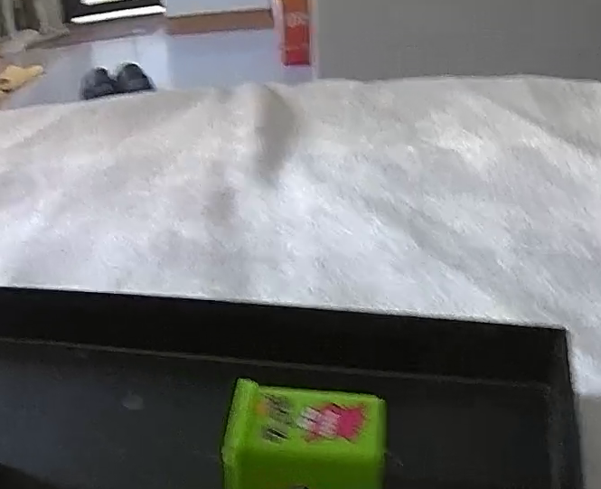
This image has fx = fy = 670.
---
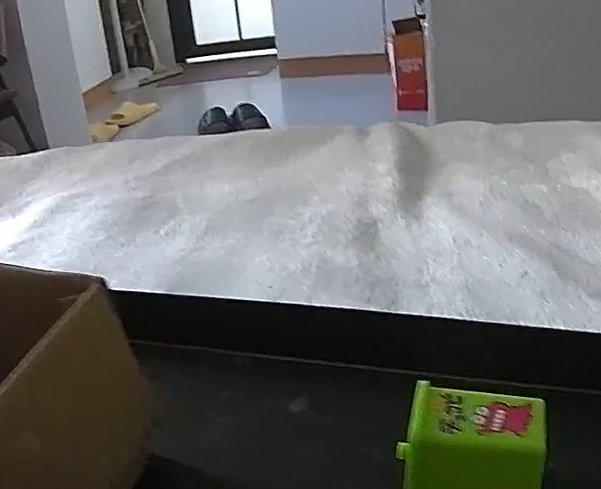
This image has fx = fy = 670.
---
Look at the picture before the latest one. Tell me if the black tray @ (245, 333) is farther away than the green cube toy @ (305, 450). yes
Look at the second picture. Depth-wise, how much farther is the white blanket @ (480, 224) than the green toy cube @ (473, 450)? around 9.6 inches
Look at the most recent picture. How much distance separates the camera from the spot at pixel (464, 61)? around 56.3 inches
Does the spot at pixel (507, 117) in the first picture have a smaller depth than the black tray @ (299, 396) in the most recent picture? no
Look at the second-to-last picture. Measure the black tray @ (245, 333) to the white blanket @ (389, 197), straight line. around 6.8 inches
